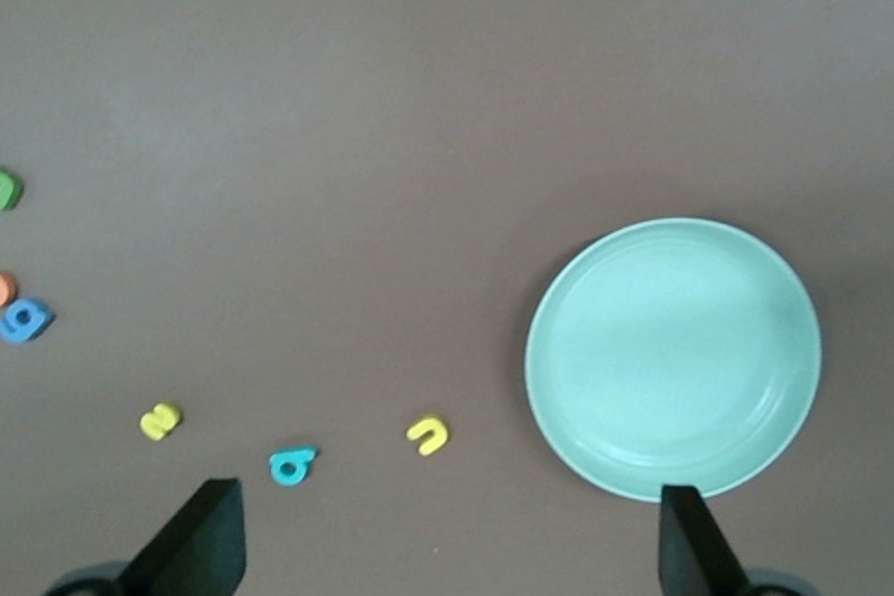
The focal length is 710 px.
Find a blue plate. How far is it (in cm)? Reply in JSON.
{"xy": [673, 358], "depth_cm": 49.5}
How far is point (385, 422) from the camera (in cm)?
50.6
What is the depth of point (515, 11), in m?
0.465
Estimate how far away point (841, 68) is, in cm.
47.2
